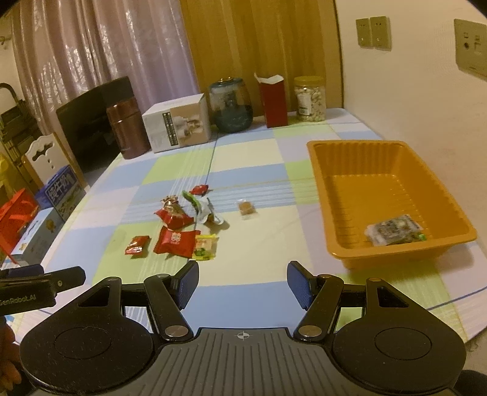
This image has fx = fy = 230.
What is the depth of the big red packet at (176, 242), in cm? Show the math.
Real size ≈ 3.7 cm
Edges: (174, 255), (178, 231)
Size in the image = √((178 - 174)² + (255 - 231)²) = 24 px
Distance from the camera = focal length × real size / size in the image = 230 × 3.7 / 24 = 35.5 cm
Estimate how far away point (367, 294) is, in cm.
7.3
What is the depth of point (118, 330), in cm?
5.2
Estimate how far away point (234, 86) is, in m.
0.588
